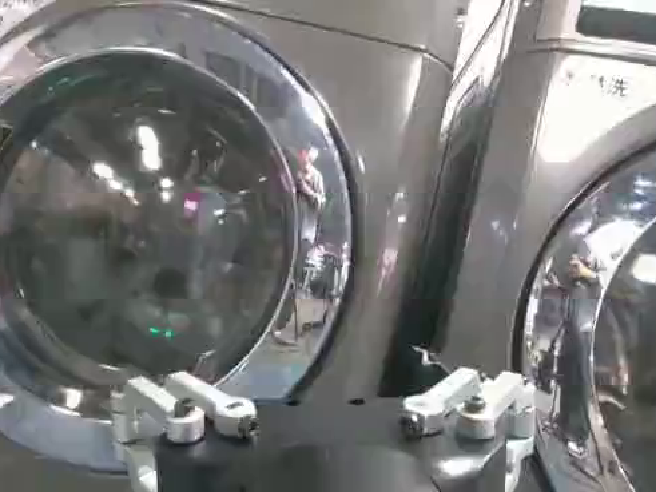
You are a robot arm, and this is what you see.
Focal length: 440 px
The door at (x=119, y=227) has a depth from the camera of 0.58 metres.
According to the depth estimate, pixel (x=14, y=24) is 0.56 metres from the camera.
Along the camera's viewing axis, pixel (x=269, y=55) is 0.53 metres out.
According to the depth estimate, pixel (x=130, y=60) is 0.53 metres from the camera.
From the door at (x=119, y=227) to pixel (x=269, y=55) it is 0.30 metres.
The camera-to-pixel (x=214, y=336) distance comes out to 0.57 metres.
